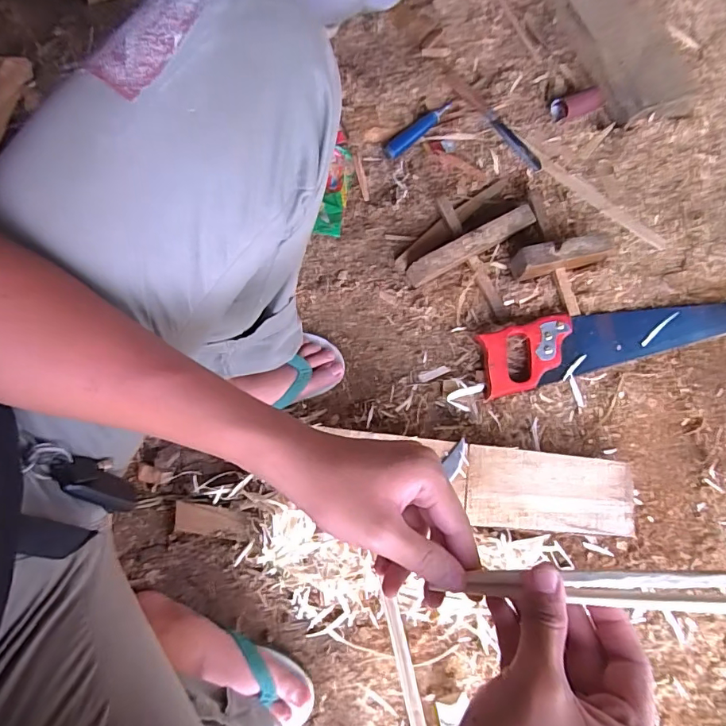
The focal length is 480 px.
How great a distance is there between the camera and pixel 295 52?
0.277 m

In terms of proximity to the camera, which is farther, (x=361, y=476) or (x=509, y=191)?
(x=509, y=191)

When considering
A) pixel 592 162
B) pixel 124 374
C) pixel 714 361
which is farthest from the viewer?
pixel 592 162

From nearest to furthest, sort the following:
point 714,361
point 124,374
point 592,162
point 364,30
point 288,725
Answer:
point 124,374, point 288,725, point 714,361, point 592,162, point 364,30

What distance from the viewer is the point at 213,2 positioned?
10.61 inches

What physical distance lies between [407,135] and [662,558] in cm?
68.5

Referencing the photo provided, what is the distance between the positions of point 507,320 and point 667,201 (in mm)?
313

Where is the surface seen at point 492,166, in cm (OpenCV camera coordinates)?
(19.6, -29.8, 72.4)

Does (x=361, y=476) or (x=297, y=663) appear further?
(x=297, y=663)

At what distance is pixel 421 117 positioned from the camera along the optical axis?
0.754m

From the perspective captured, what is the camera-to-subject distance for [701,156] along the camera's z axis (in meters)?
0.739

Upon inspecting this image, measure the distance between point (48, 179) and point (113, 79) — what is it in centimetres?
7.8

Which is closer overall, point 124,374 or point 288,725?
point 124,374

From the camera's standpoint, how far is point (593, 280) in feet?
2.233

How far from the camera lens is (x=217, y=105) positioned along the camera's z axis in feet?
0.906

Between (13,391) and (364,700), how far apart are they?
545 millimetres

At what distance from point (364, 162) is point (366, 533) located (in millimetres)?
629

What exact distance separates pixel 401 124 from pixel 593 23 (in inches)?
13.42

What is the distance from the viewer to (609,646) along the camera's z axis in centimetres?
25.8

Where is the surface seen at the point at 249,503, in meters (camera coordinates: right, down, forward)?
(-0.144, 0.177, 0.601)

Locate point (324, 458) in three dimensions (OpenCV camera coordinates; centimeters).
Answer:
(-2.3, 5.7, 28.6)

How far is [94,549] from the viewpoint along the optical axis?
406 mm

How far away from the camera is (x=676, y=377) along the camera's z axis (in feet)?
2.138
